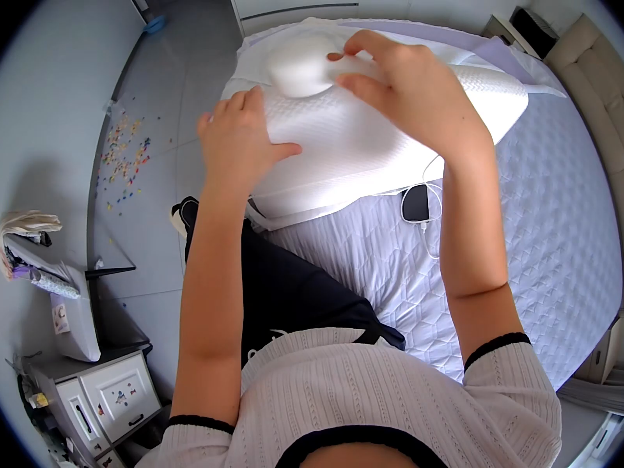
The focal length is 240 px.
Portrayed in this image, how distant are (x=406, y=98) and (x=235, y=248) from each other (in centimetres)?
22.0

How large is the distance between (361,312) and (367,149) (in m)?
0.287

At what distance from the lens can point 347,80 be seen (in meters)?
0.171

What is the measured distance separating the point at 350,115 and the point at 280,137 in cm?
8.9

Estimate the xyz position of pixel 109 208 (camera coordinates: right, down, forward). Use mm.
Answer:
(-1304, -167, 1124)

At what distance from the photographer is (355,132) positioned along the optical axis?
0.299 metres

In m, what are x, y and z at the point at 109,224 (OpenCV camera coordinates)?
(-1.273, -0.065, 1.106)

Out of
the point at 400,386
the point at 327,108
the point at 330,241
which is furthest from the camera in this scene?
the point at 330,241

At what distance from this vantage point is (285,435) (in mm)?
163

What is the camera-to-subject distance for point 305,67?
187mm

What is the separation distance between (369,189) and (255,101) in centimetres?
36.9

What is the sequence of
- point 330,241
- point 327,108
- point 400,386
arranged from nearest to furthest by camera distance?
point 400,386 → point 327,108 → point 330,241

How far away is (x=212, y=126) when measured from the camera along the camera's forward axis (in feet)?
0.769

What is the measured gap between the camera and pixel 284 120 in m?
0.251

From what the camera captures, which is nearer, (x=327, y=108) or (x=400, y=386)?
(x=400, y=386)

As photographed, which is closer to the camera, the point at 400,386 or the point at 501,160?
the point at 400,386

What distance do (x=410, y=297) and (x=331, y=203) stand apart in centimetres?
29.3

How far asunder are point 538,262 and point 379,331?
643mm

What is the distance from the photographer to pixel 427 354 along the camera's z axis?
0.494 meters

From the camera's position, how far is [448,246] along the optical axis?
0.222 meters

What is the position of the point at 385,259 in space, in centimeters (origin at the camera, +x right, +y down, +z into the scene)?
(17.0, 6.0, 53.4)

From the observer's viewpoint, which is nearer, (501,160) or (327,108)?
(327,108)

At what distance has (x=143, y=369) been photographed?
86.3 centimetres
